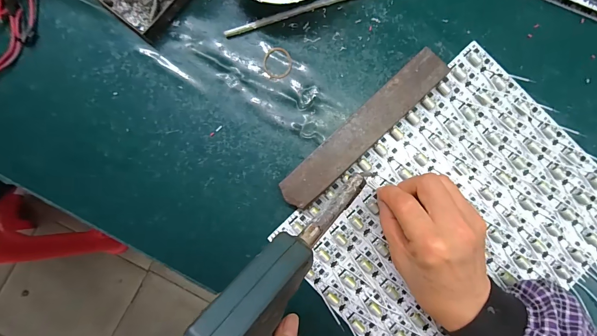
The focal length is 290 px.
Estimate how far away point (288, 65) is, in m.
0.292
